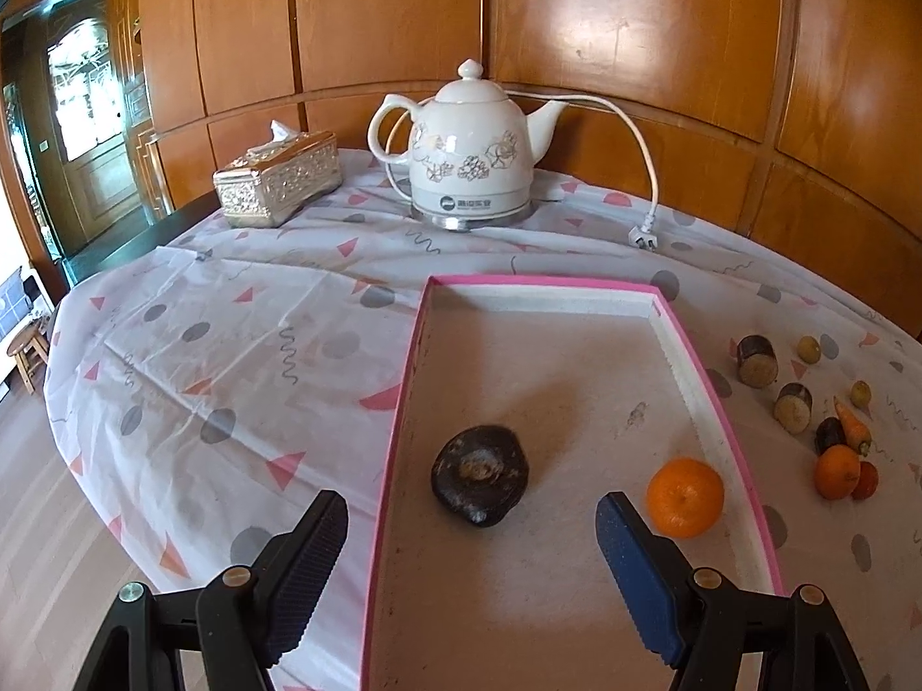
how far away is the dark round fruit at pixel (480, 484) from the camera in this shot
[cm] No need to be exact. 18 centimeters
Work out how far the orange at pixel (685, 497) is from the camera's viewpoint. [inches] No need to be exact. 6 inches
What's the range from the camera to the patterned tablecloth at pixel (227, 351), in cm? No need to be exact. 29 centimeters
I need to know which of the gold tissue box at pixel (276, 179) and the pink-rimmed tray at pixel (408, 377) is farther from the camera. the gold tissue box
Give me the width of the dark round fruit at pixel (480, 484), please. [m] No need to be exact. 0.05 meters
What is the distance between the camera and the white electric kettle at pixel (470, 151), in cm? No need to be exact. 36 centimeters
